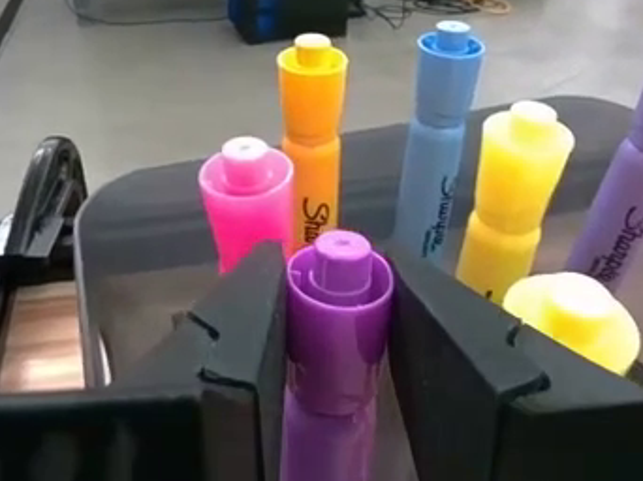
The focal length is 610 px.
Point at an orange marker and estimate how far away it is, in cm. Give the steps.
Location: (313, 64)
Opposite edges: (282, 142), (338, 138)
Apparent size = √((338 − 282)² + (142 − 138)²) = 56 px
Actual size ≈ 1.6 cm
Depth = focal length × actual size / apparent size = 610 × 1.6 / 56 = 17.4 cm
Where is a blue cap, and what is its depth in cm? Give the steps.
Location: (452, 47)
Opposite edges: (447, 127), (452, 22)
Apparent size = √((452 − 447)² + (127 − 22)²) = 105 px
Actual size ≈ 3.0 cm
Depth = focal length × actual size / apparent size = 610 × 3.0 / 105 = 17.4 cm
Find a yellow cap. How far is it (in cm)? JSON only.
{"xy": [564, 303], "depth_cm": 8.6}
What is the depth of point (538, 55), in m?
2.511
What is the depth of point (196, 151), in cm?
189.5
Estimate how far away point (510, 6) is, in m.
2.956
